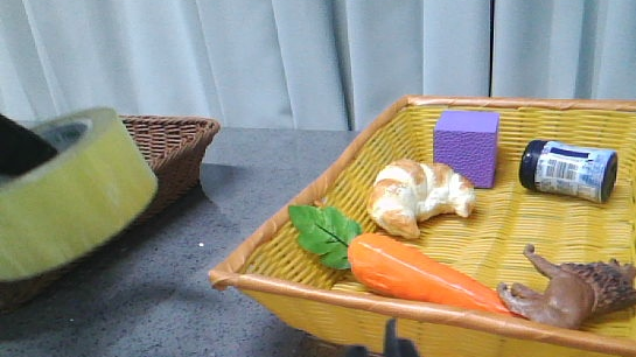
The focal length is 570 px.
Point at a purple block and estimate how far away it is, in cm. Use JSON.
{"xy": [467, 145], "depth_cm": 55.8}
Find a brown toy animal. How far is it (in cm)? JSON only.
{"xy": [572, 293], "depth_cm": 36.4}
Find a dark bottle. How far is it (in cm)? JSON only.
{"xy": [567, 168], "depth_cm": 52.5}
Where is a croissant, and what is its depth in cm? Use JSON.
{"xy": [416, 191], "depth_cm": 51.2}
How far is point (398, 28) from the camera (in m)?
0.738
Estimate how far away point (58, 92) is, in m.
0.938
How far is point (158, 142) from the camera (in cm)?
68.7
